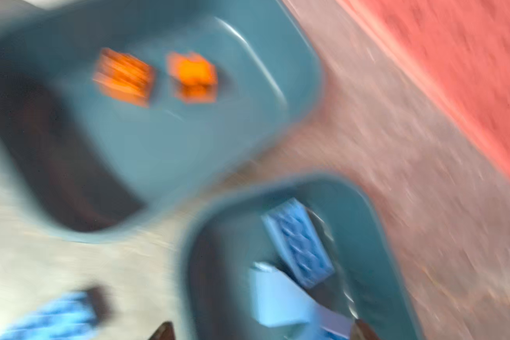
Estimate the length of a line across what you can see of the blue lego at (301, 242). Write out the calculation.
Physical size ≈ 3.8 cm
Opposite edges: (279, 254), (317, 235)
Apparent size = √((317 − 279)² + (254 − 235)²) = 42 px
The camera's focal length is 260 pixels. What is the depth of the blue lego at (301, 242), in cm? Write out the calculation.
Depth = focal length × physical size / apparent size = 260 × 3.8 / 42 = 23.5 cm
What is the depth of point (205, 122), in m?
0.264
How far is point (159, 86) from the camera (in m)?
0.260
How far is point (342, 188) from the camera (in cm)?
21.9
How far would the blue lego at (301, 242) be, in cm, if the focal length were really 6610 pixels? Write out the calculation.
Depth = focal length × physical size / apparent size = 6610 × 3.8 / 42 = 598.0 cm
